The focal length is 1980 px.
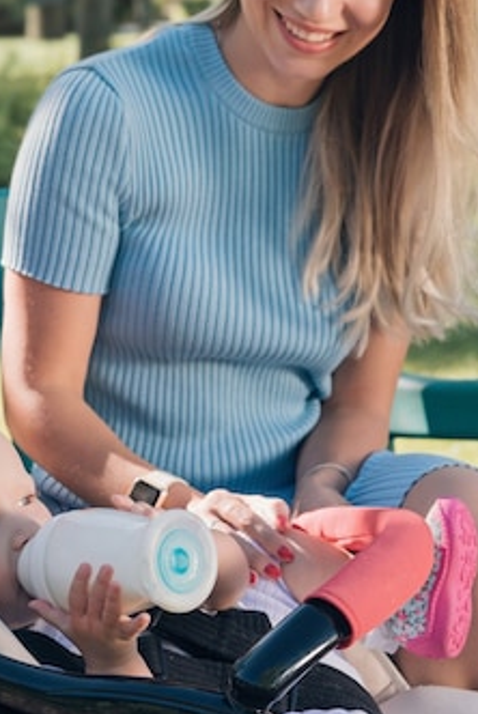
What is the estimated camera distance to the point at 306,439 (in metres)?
3.23

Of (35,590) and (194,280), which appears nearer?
(35,590)

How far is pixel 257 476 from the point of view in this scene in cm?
316

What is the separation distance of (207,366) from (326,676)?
74 centimetres

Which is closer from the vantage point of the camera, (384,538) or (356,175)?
(384,538)

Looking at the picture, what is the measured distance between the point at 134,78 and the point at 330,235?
40 centimetres

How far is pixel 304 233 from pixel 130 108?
0.37 meters

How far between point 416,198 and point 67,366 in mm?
657

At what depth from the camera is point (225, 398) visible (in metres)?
3.13

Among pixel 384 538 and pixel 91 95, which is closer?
pixel 384 538

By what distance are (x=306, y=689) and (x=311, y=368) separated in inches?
33.4

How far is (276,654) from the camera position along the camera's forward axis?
2002 millimetres

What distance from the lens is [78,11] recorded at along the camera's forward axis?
11.2 metres

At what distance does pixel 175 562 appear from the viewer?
210 centimetres

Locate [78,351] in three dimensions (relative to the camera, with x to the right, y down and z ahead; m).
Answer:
(-0.24, -0.01, 2.99)

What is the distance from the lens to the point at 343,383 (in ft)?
10.8

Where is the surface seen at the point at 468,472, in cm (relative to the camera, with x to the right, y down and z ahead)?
(33, 17, 292)

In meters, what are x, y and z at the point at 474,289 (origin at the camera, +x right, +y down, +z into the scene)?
(0.40, -0.12, 3.38)

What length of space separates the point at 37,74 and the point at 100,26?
2611 mm

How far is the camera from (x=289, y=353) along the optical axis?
3.16 m

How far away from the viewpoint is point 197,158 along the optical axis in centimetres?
311
